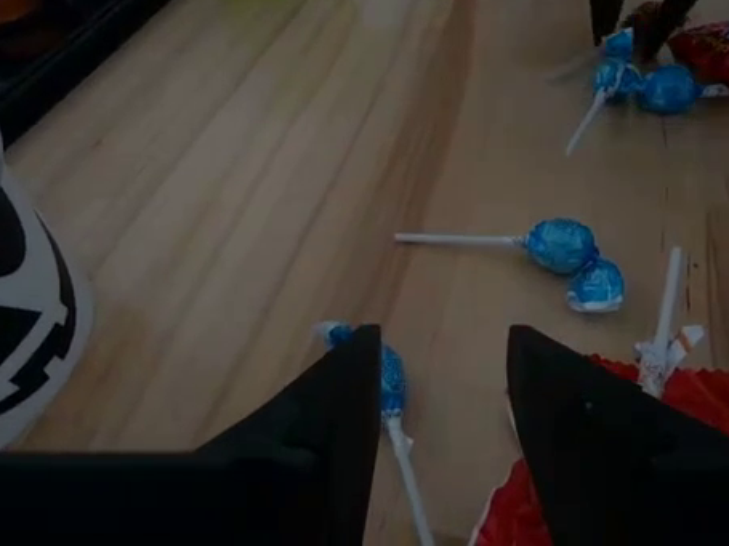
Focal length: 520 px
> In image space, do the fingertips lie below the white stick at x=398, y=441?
No.
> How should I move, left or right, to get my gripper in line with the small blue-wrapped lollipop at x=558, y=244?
Right.
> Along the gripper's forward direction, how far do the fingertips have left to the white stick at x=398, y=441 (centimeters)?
~3 cm.
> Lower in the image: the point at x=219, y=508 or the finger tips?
The point at x=219, y=508.
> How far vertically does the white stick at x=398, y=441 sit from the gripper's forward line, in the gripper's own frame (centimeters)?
5 cm down.
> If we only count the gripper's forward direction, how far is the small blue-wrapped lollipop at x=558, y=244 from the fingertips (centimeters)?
~8 cm.
